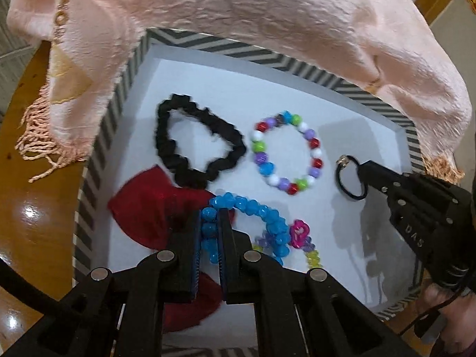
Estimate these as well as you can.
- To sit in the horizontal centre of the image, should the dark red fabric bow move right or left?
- Right
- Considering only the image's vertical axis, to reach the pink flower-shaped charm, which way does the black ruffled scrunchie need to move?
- Down
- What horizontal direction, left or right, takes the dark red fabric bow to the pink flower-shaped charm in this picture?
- Right
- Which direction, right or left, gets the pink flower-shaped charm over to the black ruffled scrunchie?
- Left
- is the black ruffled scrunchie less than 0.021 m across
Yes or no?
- No
